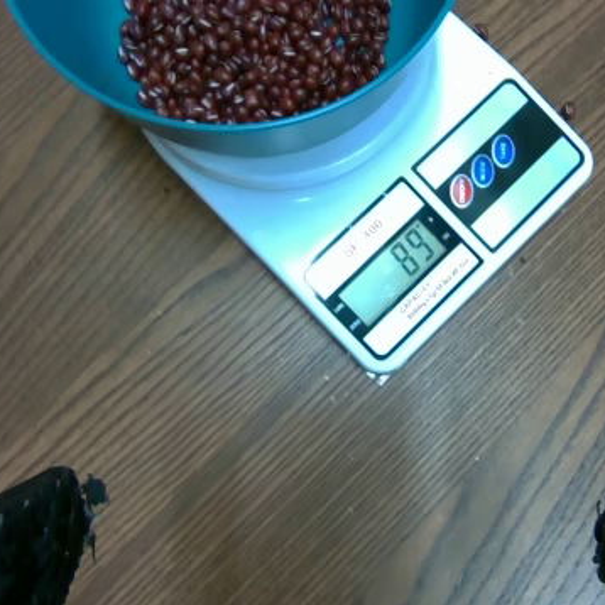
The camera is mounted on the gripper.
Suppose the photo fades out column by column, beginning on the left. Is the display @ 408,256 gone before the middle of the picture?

no

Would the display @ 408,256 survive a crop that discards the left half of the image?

yes

